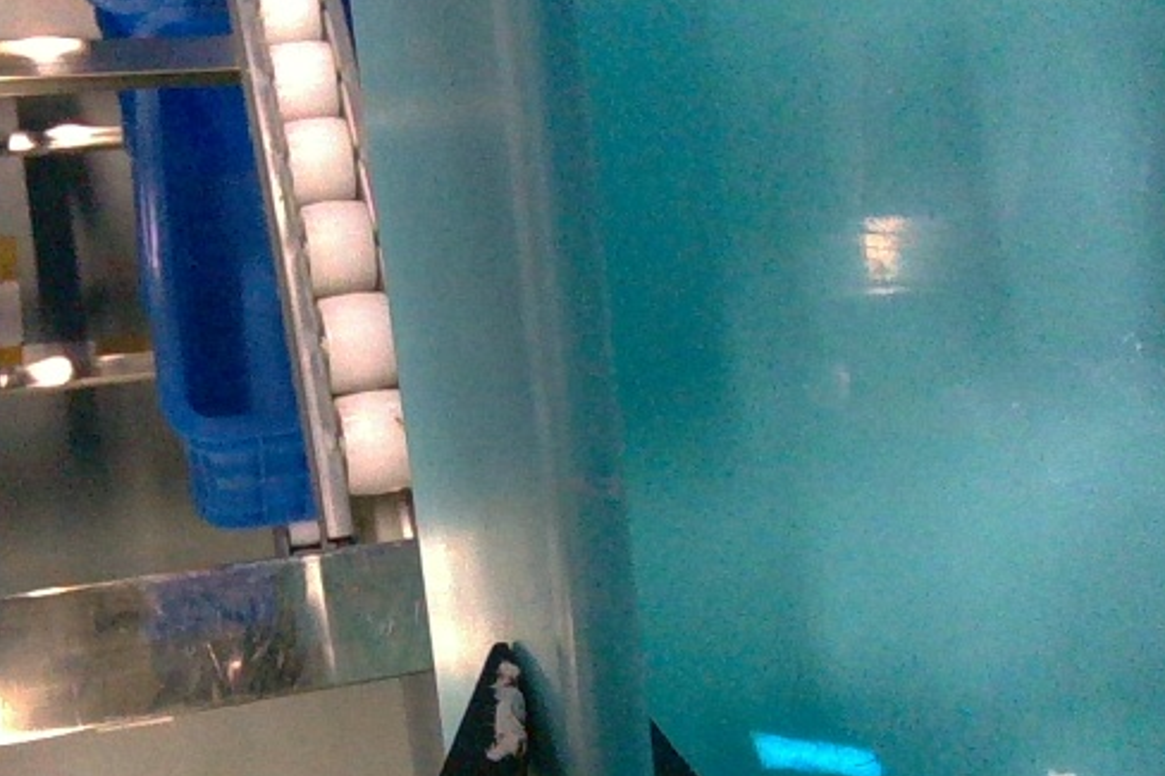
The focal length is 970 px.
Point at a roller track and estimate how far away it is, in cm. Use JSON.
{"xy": [321, 180], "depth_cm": 32.5}
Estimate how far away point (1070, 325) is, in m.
0.189
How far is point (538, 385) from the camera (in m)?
0.065
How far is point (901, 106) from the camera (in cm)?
18.2
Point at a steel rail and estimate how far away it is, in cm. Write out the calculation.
Position in the image: (34, 667)
Endpoints: (33, 596), (53, 728)
Apparent span = √((53 − 33)² + (728 − 596)²) = 134 px
Real span ≈ 3.4 cm
Distance = focal length × real span / apparent span = 970 × 3.4 / 134 = 24.6 cm
